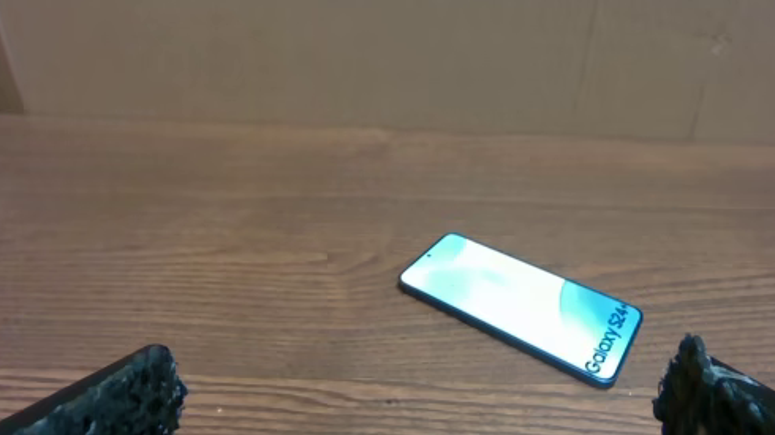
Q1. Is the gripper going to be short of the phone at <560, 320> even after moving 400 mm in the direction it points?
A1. No

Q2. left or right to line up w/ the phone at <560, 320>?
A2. Right

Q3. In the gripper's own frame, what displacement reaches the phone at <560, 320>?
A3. 87 mm right / 153 mm down / 196 mm forward

